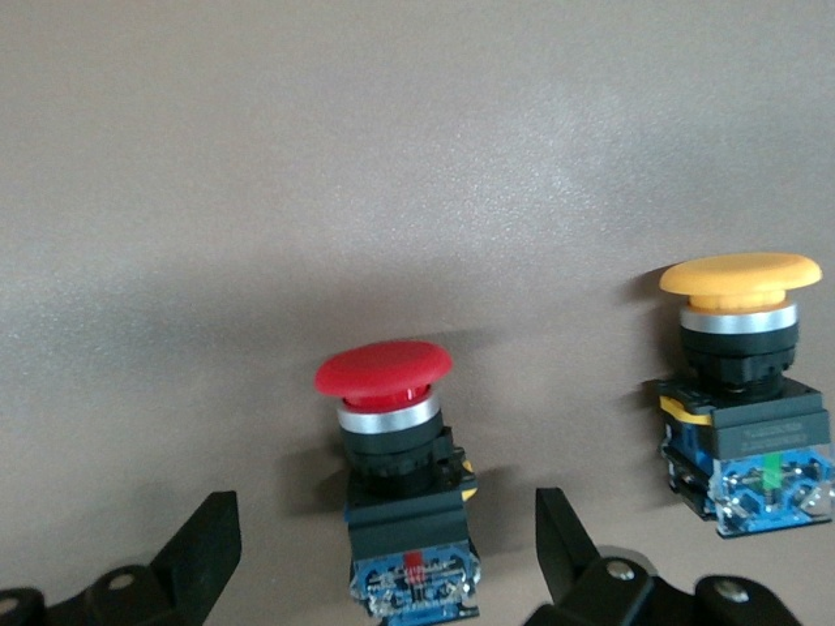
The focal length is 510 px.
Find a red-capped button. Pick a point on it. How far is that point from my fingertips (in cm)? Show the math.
Where the fingertips would meet: at (387, 498), depth ~ 16.4 cm
Red-capped button: at (389, 374), depth ~ 13.4 cm
Forward = object depth - fingertip depth = 13.4 - 16.4 = -3.0 cm
Right of the fingertips ~ 0.3 cm
Down from the fingertips ~ -4.4 cm
Distance = sqrt(forward**2 + right**2 + down**2) = sqrt((-3.0)**2 + 0.3**2 + (-4.4)**2) = 5.3 cm
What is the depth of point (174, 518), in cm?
16.3
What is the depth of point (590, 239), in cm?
15.8
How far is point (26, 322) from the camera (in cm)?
15.3
